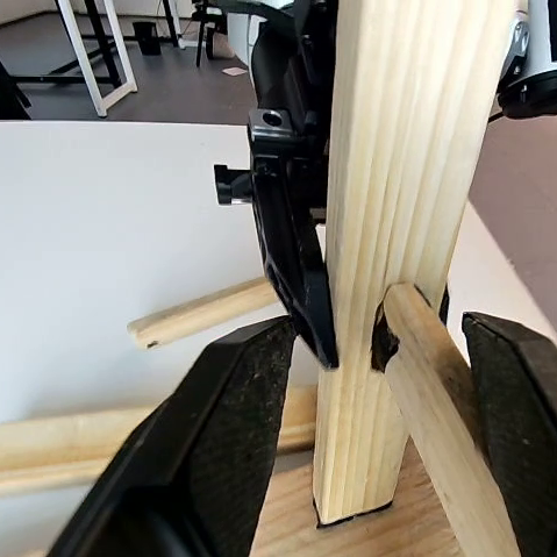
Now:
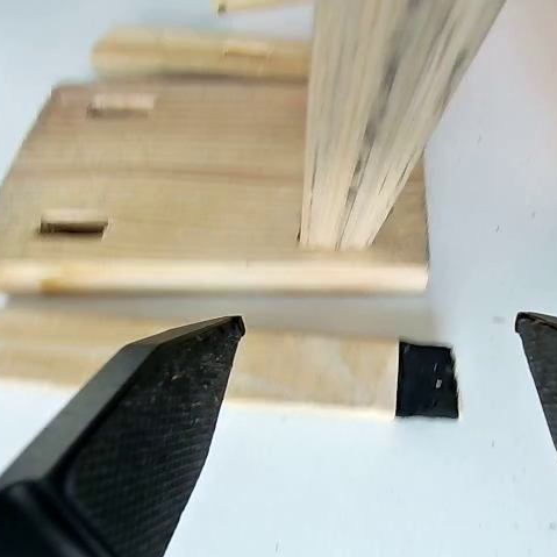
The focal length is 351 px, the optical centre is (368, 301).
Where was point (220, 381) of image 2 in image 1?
on the gripper
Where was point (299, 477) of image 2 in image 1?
out of view
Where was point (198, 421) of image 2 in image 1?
on the gripper
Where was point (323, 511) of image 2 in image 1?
out of view
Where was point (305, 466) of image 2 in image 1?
out of view
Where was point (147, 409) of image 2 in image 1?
on the gripper
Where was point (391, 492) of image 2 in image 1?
out of view
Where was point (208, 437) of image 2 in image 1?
on the gripper
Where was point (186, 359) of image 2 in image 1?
on the gripper
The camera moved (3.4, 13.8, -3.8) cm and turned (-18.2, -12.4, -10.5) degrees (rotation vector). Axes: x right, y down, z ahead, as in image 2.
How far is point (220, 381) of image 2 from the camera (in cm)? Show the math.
Match in image 1: it moves with the camera, so can't triangulate
Estimated depth ≈ 8.8 cm
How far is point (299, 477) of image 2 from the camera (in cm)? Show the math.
Match in image 1: out of view, so can't triangulate
Estimated depth ≈ 16.2 cm
